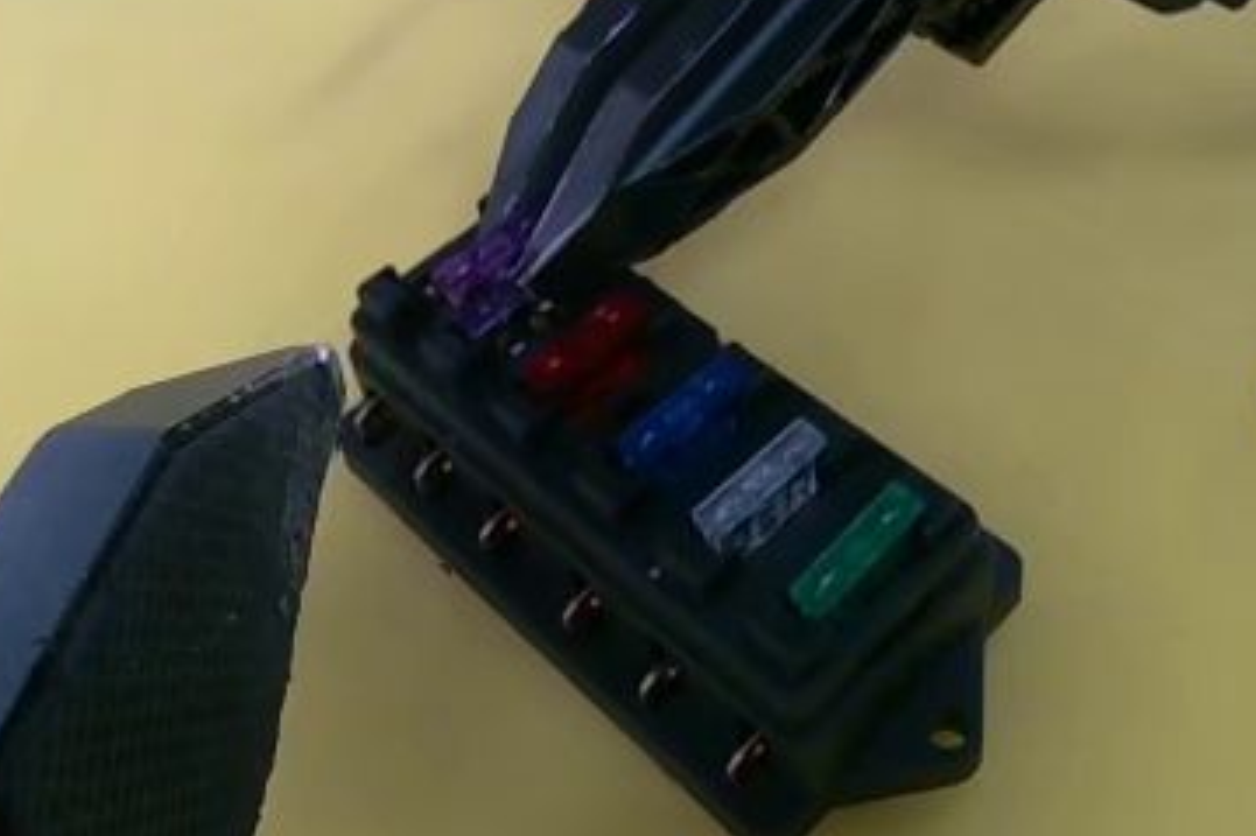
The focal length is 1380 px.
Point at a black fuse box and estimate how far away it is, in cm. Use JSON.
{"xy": [757, 582], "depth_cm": 16.2}
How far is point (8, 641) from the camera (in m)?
0.063
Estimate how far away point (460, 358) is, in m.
0.185
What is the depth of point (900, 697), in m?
0.166
